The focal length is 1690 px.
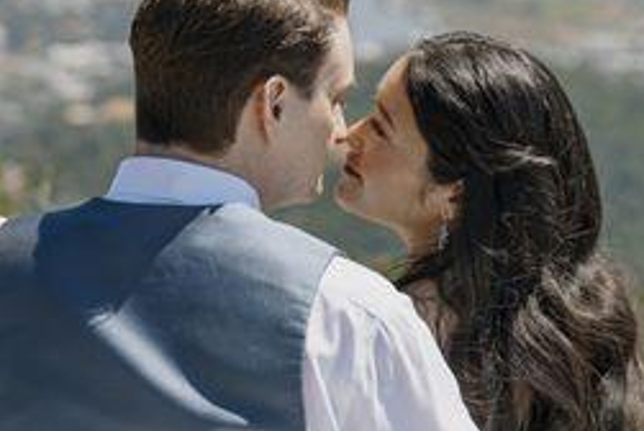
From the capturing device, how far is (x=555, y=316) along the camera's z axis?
242 centimetres

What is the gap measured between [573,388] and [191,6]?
2.64 feet

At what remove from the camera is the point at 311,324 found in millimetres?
1899

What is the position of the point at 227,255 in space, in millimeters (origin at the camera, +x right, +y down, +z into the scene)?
(-109, 46, 1935)

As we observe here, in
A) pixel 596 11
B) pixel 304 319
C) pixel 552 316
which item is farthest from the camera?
pixel 596 11

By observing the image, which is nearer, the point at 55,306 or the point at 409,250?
the point at 55,306

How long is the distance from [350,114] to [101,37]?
3316 cm

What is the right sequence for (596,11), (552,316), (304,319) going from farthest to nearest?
(596,11) > (552,316) > (304,319)

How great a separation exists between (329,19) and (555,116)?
56 cm

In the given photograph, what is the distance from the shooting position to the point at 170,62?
6.45 feet

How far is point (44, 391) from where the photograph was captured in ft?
6.44

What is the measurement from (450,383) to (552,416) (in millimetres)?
439

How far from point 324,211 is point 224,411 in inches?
689

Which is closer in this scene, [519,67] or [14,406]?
[14,406]

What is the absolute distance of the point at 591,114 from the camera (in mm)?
35796

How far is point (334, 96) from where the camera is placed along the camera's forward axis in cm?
208

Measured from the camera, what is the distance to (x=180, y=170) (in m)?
1.99

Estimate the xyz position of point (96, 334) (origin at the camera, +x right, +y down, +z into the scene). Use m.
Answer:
(-0.26, 0.14, 1.93)

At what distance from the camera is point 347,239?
1626cm

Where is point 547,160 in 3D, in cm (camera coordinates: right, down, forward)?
(33, -8, 242)

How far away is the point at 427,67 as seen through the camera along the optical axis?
2447mm

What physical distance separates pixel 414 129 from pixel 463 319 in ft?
0.96

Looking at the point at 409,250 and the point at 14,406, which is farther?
the point at 409,250
